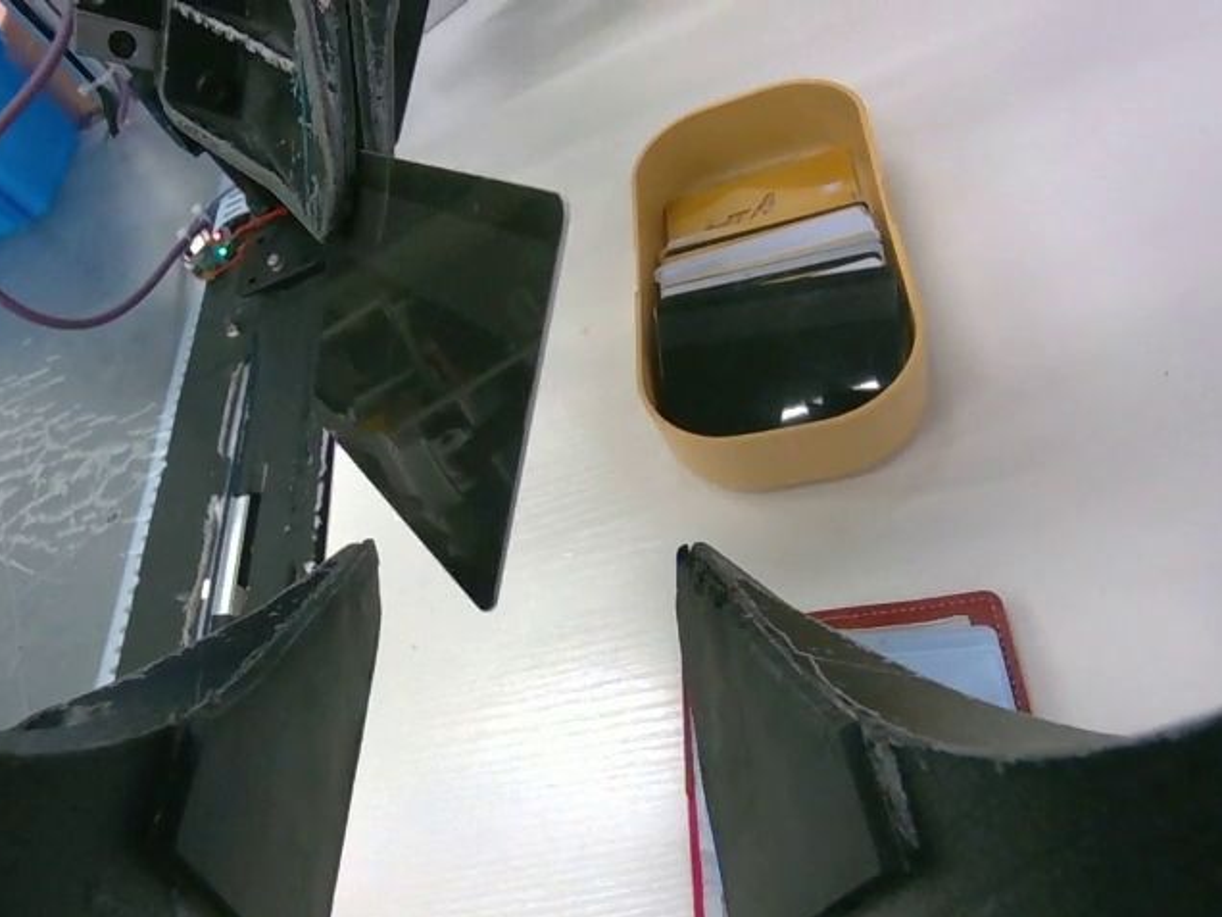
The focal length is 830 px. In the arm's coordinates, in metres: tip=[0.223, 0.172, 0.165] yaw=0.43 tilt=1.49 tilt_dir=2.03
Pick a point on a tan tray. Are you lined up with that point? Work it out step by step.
Tan tray: at (877, 431)
Where the gripper would land if it went straight down: (716, 768)
Offset right in the image ~ 0.073 m
Offset up in the image ~ 0.096 m
Image right, in the arm's axes = (cos(yaw), sin(yaw)) = (cos(0.43), sin(0.43)) = (0.909, 0.417)
Image up, in the arm's axes = (-sin(yaw), cos(yaw)) = (-0.417, 0.909)
Move = offset right * image right + offset up * image up = 0.073 * (0.909, 0.417) + 0.096 * (-0.417, 0.909) = (0.026, 0.118) m
New position = tip + move = (0.223, 0.172) + (0.026, 0.118) = (0.249, 0.290) m
Distance to move = sqrt(0.026**2 + 0.118**2) = 0.121 m
Lined up (within 0.02 m)? 0.121 >= 0.02, so no
